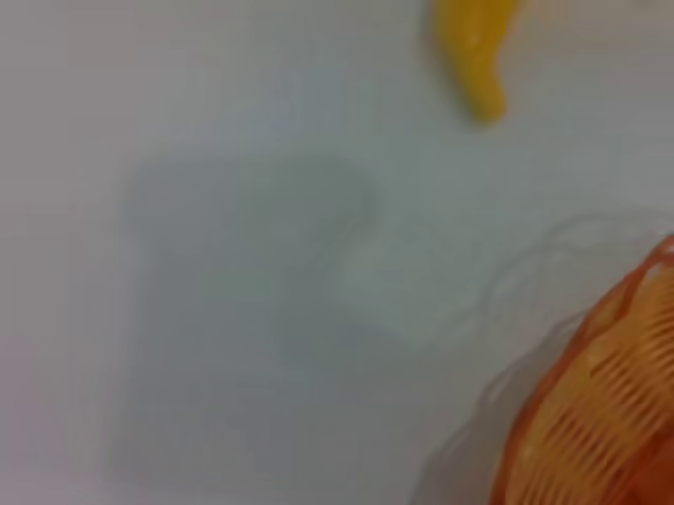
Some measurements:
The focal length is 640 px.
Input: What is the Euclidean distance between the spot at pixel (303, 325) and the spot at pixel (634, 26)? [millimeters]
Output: The distance is about 205 mm.
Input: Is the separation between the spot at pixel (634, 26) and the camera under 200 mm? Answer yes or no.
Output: No
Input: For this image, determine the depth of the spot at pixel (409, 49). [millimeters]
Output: 301 mm, roughly.
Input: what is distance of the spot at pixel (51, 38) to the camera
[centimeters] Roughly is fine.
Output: The depth is 31 cm.
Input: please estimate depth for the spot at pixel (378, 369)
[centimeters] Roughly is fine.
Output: It's 25 cm away.
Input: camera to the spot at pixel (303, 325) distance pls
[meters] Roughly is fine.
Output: Approximately 0.26 m.
